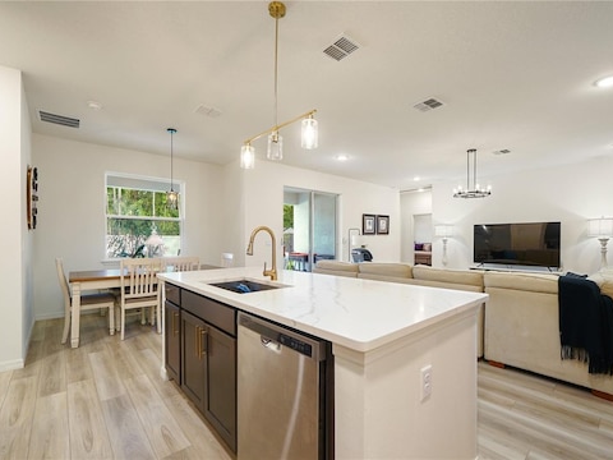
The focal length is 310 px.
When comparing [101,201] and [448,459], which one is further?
[101,201]

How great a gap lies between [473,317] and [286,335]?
955 mm

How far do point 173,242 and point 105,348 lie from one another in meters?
2.62

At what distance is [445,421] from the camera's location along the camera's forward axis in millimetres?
1330

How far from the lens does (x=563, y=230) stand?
575 cm

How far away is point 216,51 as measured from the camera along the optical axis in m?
2.43

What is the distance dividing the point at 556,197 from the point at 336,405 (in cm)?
690

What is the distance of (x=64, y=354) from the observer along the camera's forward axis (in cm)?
325

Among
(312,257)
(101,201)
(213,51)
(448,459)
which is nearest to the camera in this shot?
(448,459)

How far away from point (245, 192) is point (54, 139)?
2.76m

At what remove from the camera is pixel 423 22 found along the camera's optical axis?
6.65 ft

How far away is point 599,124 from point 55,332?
282 inches

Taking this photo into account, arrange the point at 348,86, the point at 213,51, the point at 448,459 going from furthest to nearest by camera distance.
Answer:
1. the point at 348,86
2. the point at 213,51
3. the point at 448,459

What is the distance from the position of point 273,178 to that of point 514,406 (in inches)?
190

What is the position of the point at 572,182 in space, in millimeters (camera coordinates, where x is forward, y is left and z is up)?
(5651, -5052, 907)

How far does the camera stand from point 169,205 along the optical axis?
4.45m

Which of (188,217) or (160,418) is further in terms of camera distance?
(188,217)

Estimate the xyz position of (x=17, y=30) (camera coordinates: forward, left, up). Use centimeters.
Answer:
(229, 201, 139)

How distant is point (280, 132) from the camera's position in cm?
435

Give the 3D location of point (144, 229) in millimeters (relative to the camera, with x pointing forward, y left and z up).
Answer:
(5532, 2757, 12)

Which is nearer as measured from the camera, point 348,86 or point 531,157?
point 348,86

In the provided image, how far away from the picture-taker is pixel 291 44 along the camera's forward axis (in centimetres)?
230

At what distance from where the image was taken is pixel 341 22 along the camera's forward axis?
206 cm
